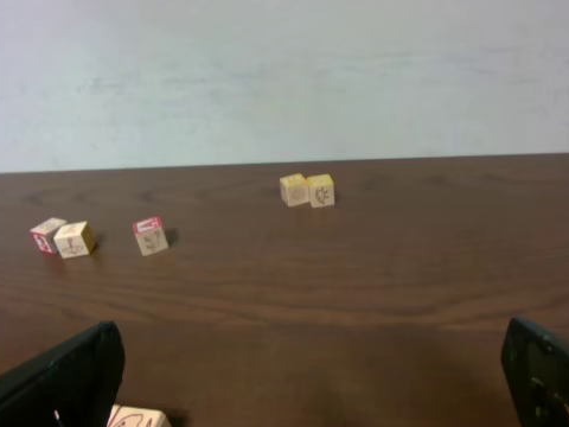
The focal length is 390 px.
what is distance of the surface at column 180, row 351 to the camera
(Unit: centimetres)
31.6

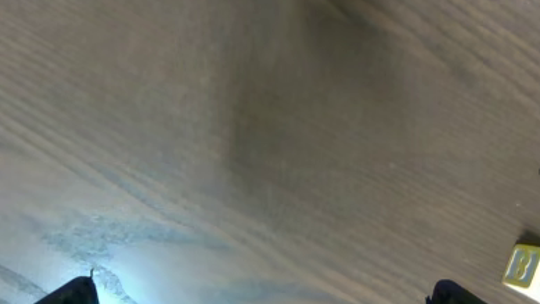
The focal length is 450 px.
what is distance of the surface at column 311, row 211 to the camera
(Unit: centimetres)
31.0

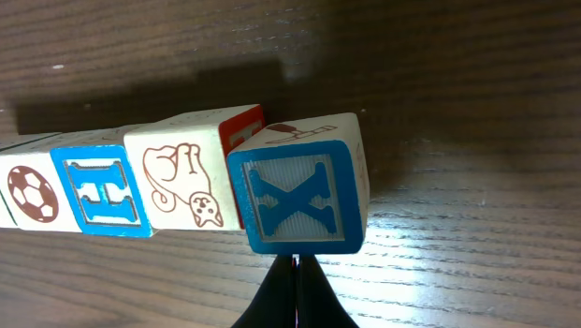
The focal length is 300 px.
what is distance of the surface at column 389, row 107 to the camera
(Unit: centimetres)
8.8

